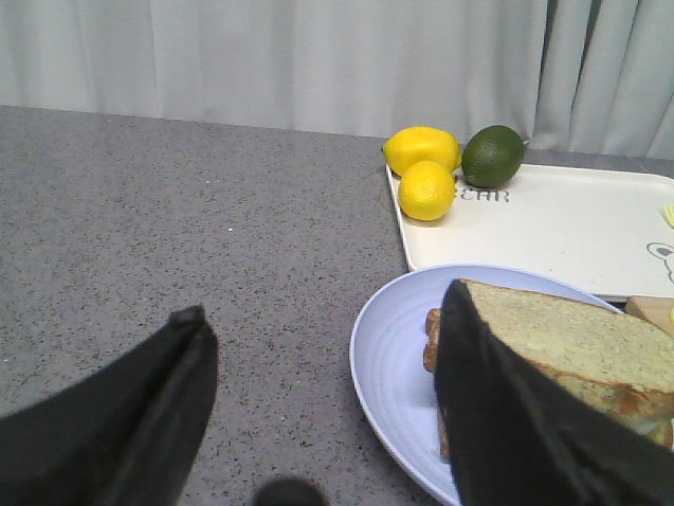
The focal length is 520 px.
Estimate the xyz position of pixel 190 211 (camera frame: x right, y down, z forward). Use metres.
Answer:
(-0.146, -0.042, 0.520)

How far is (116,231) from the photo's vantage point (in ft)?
1.57

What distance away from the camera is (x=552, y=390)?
0.273 feet

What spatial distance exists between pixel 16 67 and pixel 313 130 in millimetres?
396

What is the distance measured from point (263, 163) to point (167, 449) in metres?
0.56

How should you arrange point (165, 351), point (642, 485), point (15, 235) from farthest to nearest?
point (15, 235), point (165, 351), point (642, 485)

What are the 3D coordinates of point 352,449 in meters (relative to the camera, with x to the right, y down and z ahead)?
(0.009, 0.115, 0.311)

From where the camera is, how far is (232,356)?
0.36 meters

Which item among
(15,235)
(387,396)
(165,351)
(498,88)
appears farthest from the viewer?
(498,88)

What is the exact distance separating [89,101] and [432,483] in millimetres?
662

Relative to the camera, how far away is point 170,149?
637 mm

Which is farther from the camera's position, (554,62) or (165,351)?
(554,62)

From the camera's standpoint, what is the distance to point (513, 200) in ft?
1.98

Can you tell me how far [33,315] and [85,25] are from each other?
43.3 centimetres

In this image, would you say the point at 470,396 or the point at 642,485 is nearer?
the point at 642,485

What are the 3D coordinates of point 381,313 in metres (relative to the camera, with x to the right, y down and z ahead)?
(0.033, 0.044, 0.382)

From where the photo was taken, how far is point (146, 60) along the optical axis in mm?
668

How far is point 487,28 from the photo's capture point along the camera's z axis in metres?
0.66

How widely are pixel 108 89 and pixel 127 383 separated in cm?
71.0

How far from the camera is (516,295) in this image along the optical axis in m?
0.36

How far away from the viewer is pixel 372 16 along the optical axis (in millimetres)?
649

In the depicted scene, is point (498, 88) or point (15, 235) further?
point (498, 88)

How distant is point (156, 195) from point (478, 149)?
360mm
